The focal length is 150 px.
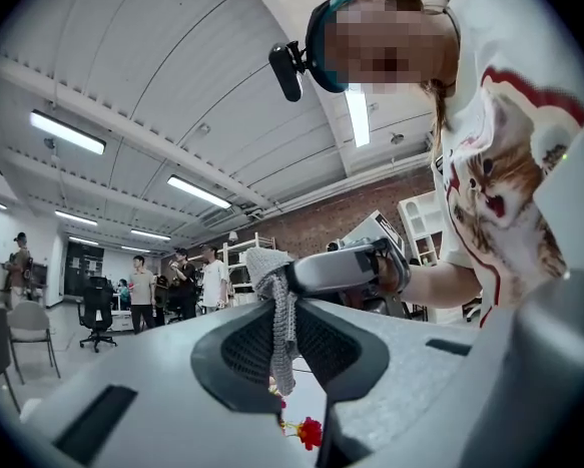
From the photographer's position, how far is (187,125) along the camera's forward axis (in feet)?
4.66

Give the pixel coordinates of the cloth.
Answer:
(281, 323)

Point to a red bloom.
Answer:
(309,433)

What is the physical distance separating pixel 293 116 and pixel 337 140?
0.71 metres

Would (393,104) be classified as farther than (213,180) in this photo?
No

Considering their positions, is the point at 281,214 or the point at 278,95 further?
the point at 281,214

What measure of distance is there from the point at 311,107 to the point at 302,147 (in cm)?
70.3

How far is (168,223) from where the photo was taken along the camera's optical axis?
3.92 m

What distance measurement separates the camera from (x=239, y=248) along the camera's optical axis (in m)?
3.46

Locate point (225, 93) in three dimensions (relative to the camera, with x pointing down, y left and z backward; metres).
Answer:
(-1.539, 0.711, -1.189)

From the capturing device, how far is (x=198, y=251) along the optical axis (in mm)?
4781

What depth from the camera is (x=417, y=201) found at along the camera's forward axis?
2.17 metres

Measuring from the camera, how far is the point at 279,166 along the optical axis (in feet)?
8.53

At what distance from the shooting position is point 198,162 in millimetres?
1976

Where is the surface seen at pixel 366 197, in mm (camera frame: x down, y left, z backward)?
(-721, -1513, -2876)

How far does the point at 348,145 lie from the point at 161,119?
2.77m

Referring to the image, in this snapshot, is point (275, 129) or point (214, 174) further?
point (214, 174)

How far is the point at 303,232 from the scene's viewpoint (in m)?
3.35

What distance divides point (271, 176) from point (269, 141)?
86.3cm
